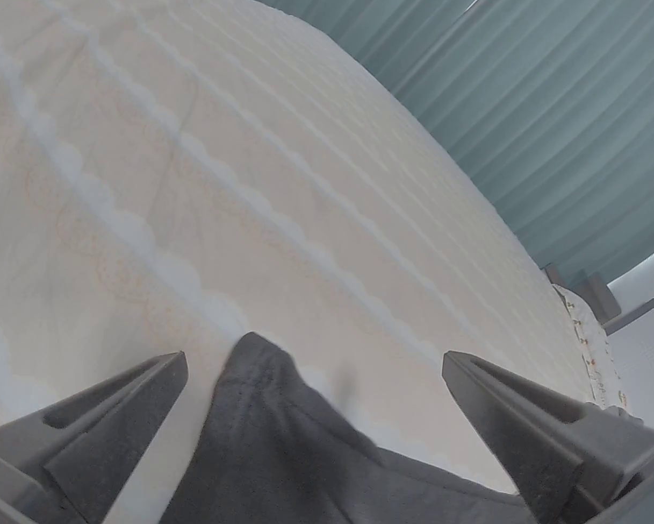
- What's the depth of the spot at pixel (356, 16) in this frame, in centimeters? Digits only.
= 99.1
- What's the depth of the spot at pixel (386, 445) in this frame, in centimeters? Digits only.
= 14.1
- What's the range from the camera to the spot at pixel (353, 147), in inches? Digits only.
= 13.1
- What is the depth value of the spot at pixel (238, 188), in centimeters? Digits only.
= 16.8
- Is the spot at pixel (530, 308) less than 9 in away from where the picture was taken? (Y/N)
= N.
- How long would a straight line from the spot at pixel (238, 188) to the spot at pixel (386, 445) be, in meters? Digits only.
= 0.175
